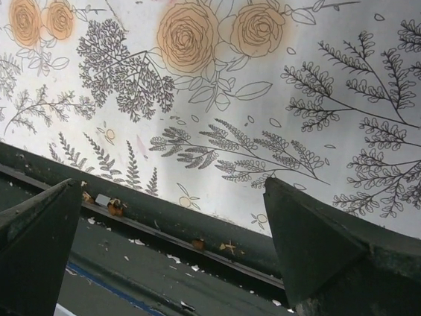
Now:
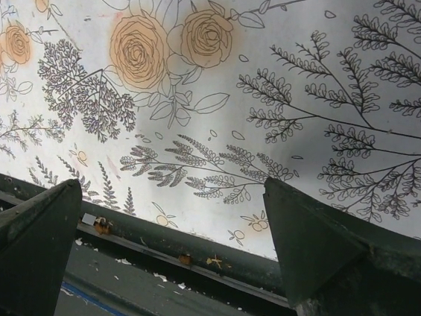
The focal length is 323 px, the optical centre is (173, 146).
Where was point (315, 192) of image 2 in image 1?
[343, 180]
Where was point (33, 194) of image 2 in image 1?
[44, 173]
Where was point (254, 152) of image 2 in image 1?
[288, 139]
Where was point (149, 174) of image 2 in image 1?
[178, 156]
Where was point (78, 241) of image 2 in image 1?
[91, 221]
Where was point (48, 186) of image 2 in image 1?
[66, 164]
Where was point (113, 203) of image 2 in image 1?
[136, 182]
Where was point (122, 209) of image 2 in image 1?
[144, 189]
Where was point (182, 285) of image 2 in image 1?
[195, 267]
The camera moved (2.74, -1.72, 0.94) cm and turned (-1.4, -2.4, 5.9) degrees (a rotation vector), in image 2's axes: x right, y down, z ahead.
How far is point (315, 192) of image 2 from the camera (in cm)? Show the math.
In image 1: (343, 180)
Lens distortion: small
Without the rotation = (343, 180) rotated by (1.4, 2.4, -5.9) degrees = (363, 154)
Disparity in x = 363 - 315 = 48 px
Pixels from centre = 363 - 173 = 190 px
Depth = (focal length * move right - pixels from centre * move ahead) / disparity = (323 * 2.74 - 190 * 0.94) / 48 = (885.02 - 178.6) / 48 = 706.42 / 48 = 14.7 cm
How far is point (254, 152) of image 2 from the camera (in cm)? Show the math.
In image 1: (288, 139)
Lens distortion: small
Without the rotation = (288, 139) rotated by (1.4, 2.4, -5.9) degrees = (302, 118)
Disparity in x = 302 - 254 = 48 px
Pixels from centre = 302 - 173 = 129 px
Depth = (focal length * move right - pixels from centre * move ahead) / disparity = (323 * 2.74 - 129 * 0.94) / 48 = (885.02 - 121.26) / 48 = 763.76 / 48 = 15.9 cm
